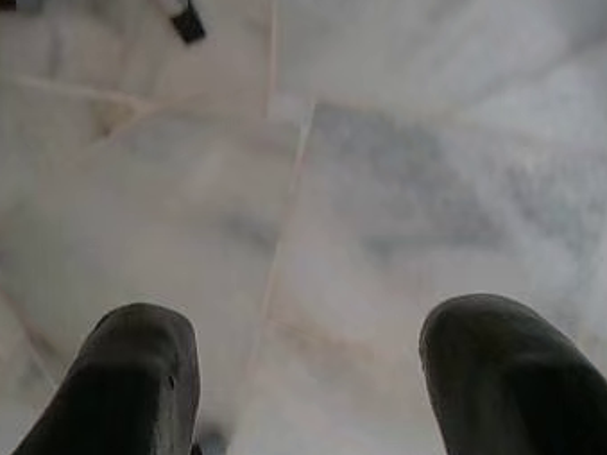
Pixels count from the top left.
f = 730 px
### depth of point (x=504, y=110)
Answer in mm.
645 mm

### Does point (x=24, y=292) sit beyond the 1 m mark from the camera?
No

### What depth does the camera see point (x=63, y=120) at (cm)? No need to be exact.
73 cm

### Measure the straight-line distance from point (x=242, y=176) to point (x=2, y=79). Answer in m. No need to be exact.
0.29 m

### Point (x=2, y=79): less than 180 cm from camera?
Yes

